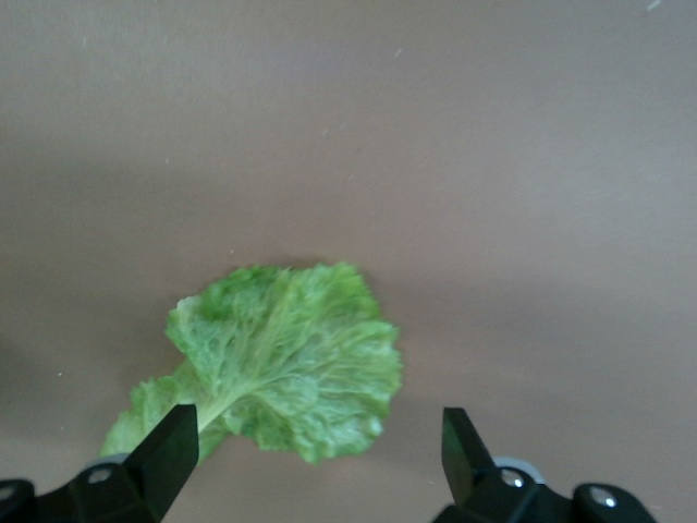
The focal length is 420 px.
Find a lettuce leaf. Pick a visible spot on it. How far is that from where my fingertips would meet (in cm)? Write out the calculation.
Where the fingertips would meet: pixel (323, 416), depth: about 16.4 cm
Lettuce leaf: pixel (291, 365), depth: about 21.3 cm
Ahead = object depth - fingertip depth = 21.3 - 16.4 = 4.9 cm
Right of the fingertips: about -1.9 cm
Down from the fingertips: about -0.8 cm
Straight-line distance = sqrt(ahead^2 + right^2 + down^2) = sqrt(4.9^2 + (-1.9)^2 + (-0.8)^2) = 5.3 cm
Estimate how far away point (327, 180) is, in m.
0.210
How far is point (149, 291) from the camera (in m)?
0.219
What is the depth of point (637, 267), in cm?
22.5
